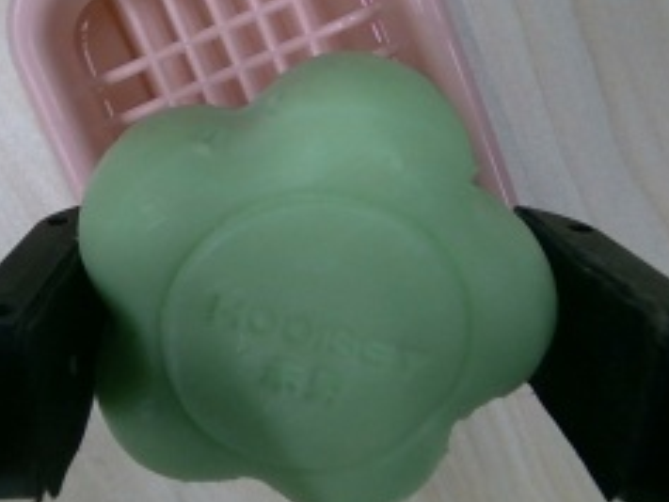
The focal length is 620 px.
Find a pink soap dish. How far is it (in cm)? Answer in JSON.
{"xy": [244, 15], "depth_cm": 14.2}
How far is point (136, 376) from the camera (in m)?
0.079
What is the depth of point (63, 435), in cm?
7.5
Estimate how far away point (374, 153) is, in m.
0.069
